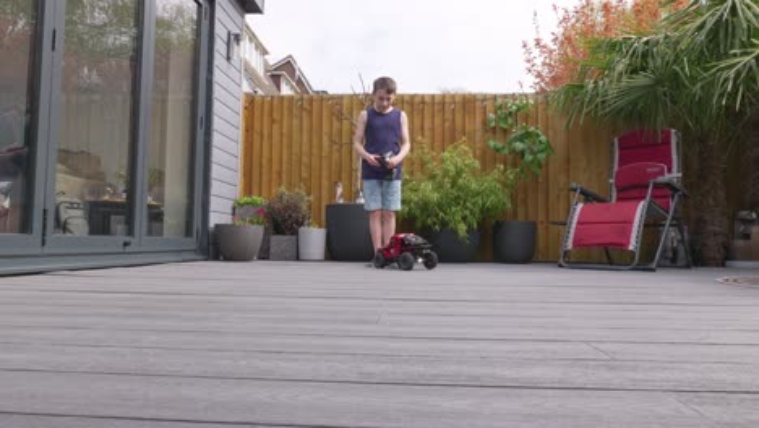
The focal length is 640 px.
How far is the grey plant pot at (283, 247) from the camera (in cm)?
518.0
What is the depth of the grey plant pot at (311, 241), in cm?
514.5
